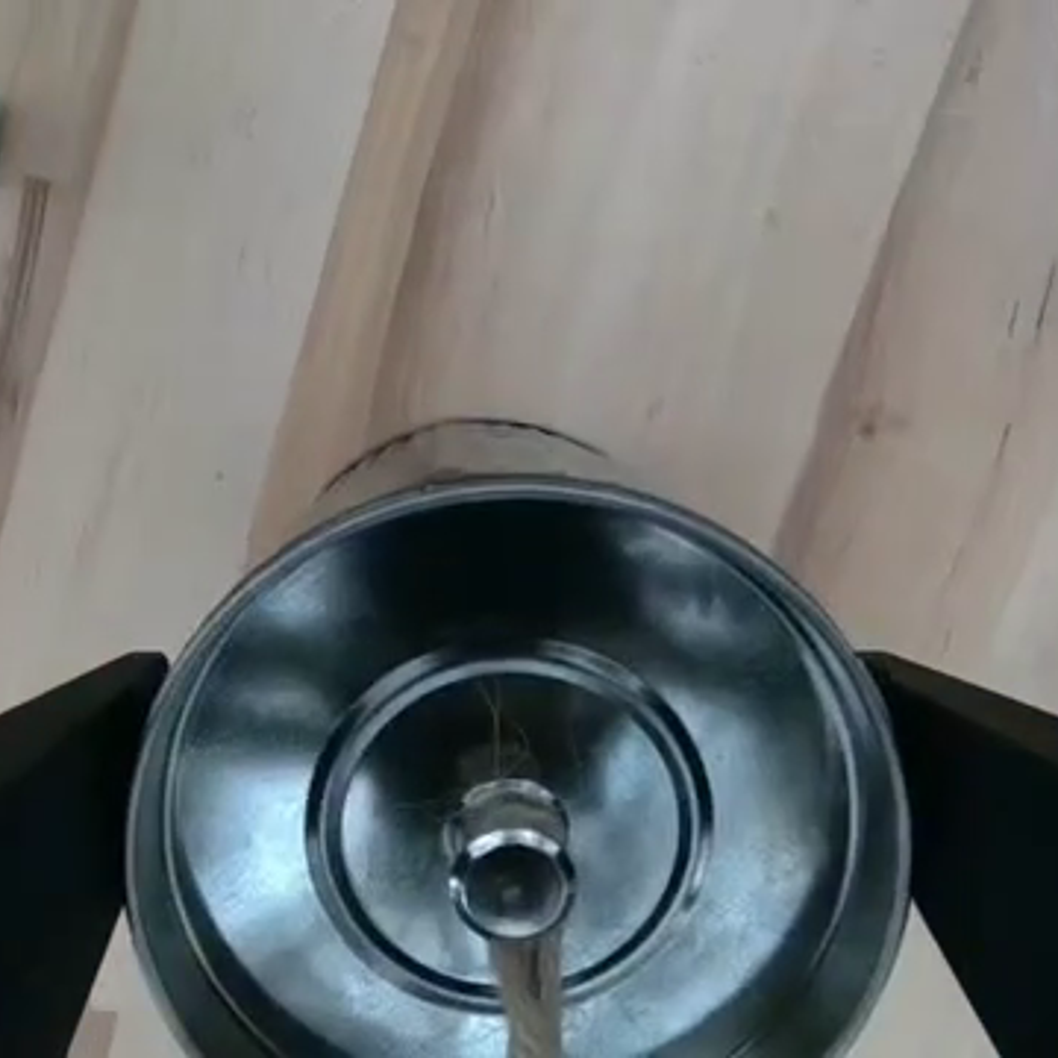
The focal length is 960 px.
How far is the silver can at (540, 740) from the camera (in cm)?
9.2
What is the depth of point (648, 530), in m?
0.089
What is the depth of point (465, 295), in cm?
16.6
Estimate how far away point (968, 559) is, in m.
0.174
